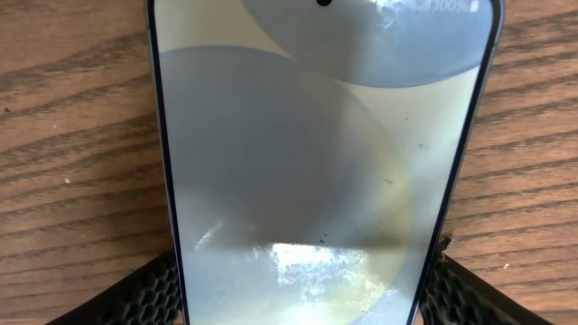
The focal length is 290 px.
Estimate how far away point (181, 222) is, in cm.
8.0
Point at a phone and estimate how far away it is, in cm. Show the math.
Location: (320, 91)
Edges: (163, 162), (460, 162)
Size in pixels = 460 - 163 = 297 px
Real size ~ 7.4 cm
Distance from the camera = focal length * real size / size in pixels = 290 * 7.4 / 297 = 7.2 cm
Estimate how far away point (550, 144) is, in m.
0.081
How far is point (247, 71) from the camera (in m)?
0.065
